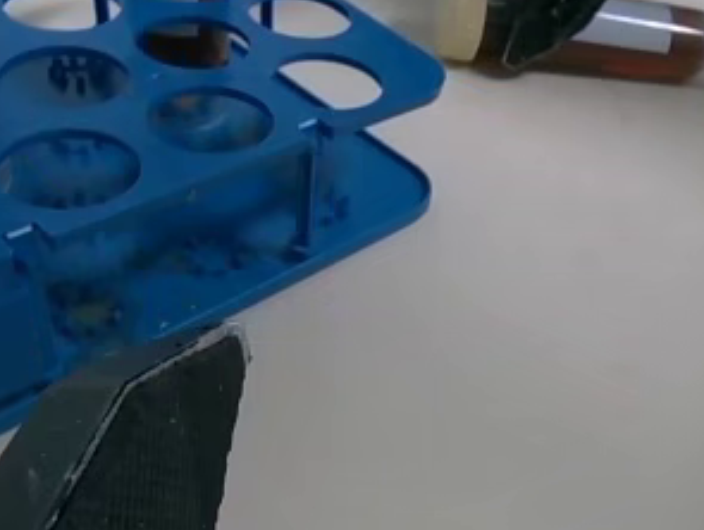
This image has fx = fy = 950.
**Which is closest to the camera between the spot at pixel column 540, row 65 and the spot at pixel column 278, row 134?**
the spot at pixel column 278, row 134

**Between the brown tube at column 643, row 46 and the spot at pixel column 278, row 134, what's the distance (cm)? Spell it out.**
eighteen centimetres

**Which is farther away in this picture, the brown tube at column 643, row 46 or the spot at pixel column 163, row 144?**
the brown tube at column 643, row 46

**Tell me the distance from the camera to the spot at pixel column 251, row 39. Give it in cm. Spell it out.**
twenty-five centimetres

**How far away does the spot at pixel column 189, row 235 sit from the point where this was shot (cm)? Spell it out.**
twenty-five centimetres

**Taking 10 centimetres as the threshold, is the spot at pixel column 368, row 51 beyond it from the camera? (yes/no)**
yes

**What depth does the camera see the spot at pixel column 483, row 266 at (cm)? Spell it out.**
twenty-five centimetres

